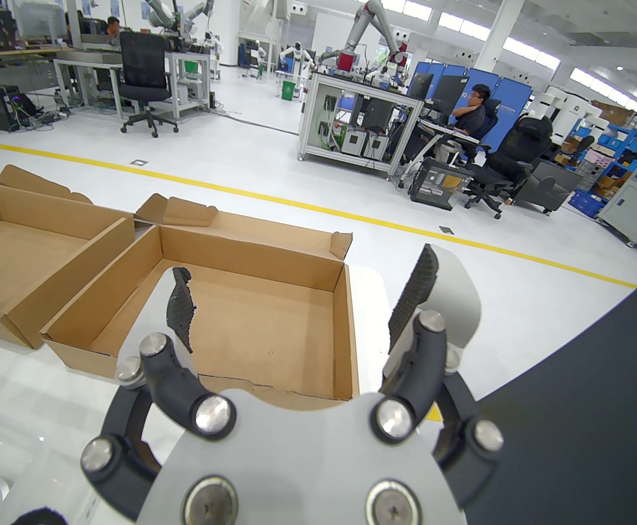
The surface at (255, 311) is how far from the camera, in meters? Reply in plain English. Roughly 0.36m from the viewpoint.
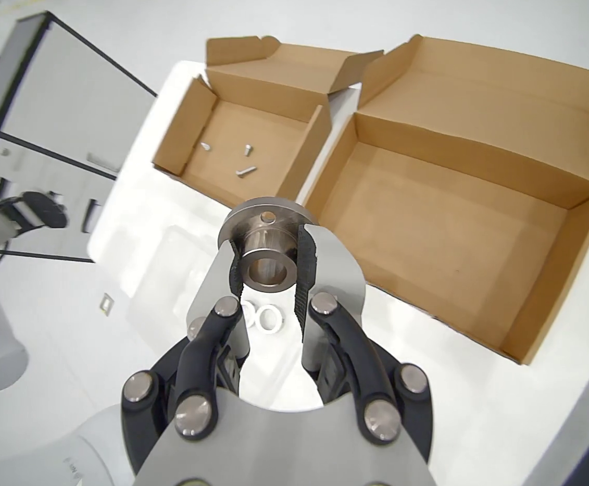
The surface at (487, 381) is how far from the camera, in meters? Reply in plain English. Roughly 0.30m from the viewpoint.
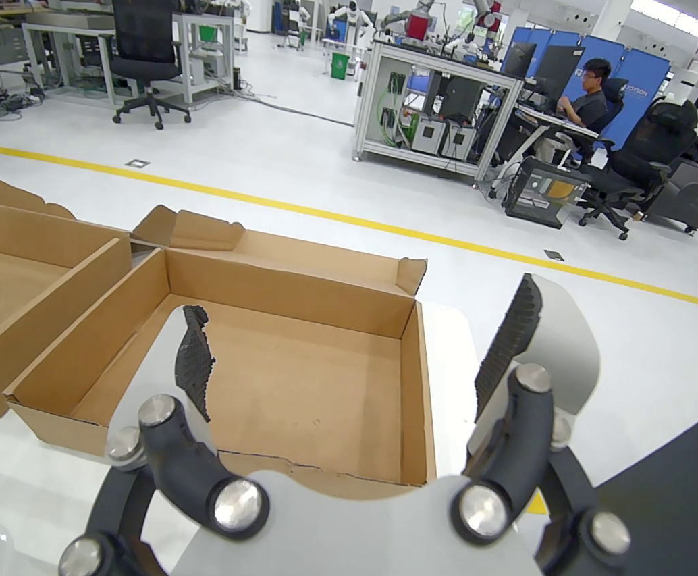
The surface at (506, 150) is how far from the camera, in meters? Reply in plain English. Roughly 2.58m from the viewpoint.
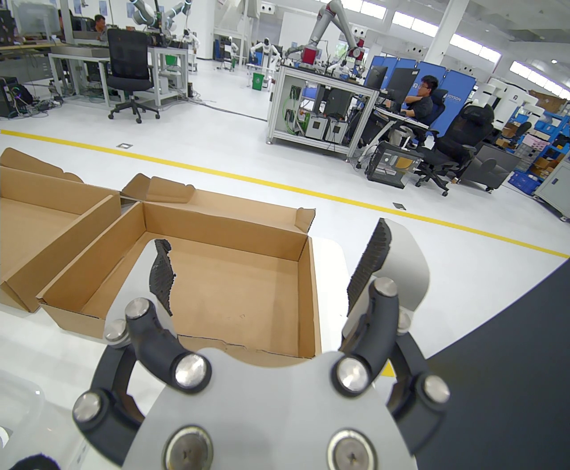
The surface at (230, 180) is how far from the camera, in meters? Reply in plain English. Roughly 1.93m from the viewpoint.
